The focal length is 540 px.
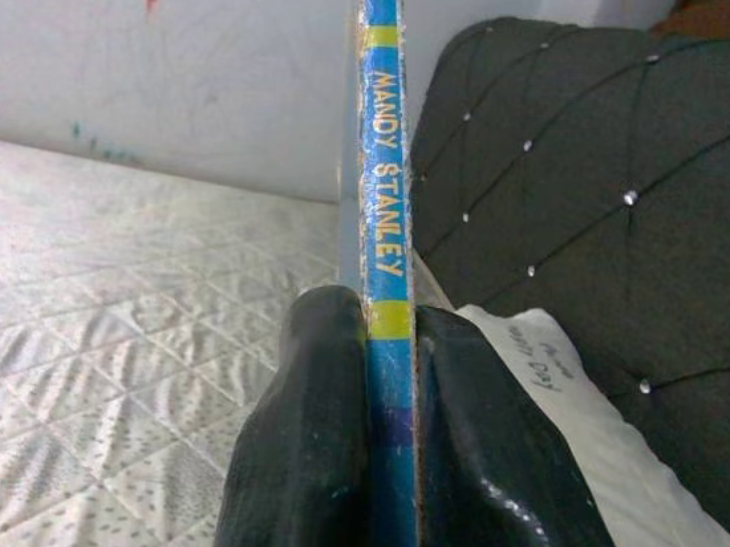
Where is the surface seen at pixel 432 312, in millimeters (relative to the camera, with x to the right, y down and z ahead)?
(11, 6, 89)

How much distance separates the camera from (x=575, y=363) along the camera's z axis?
684mm

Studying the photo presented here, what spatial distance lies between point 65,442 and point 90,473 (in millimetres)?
50

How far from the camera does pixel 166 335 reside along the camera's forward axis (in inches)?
29.65

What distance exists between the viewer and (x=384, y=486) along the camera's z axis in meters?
0.07

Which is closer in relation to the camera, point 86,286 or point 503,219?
point 86,286

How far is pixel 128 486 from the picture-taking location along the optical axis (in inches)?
20.37

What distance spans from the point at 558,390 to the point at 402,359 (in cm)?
54.7

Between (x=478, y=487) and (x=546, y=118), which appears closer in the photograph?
(x=478, y=487)

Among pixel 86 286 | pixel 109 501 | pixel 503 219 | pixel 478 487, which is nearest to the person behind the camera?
pixel 478 487

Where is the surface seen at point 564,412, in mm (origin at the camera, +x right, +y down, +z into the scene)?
(199, 139, 541)

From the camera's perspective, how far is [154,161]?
134.1 centimetres

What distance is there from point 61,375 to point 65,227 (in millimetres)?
420

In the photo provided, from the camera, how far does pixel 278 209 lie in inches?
51.69

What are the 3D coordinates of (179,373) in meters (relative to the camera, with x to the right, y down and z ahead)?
(-0.240, 0.130, 0.689)

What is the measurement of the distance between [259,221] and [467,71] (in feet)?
1.84

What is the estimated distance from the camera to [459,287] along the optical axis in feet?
3.49

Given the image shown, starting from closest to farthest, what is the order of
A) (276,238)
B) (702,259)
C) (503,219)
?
1. (702,259)
2. (503,219)
3. (276,238)

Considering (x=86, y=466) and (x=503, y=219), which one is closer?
(x=86, y=466)

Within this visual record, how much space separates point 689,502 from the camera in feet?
1.61

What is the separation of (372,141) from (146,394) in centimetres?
62.4

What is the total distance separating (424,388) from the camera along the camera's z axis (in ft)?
0.25

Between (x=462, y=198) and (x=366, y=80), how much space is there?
1.03 m
